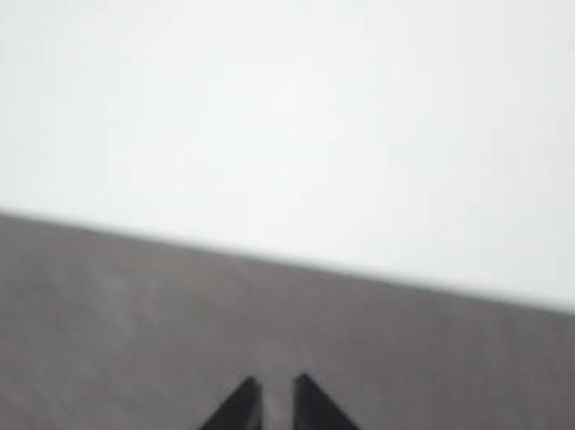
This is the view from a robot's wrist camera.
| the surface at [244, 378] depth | 60.7 centimeters |
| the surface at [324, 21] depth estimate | 73.6 centimeters |
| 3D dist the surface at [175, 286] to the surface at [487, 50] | 39.1 centimeters |
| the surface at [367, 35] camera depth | 73.3 centimeters |
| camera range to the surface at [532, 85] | 72.4 centimeters |
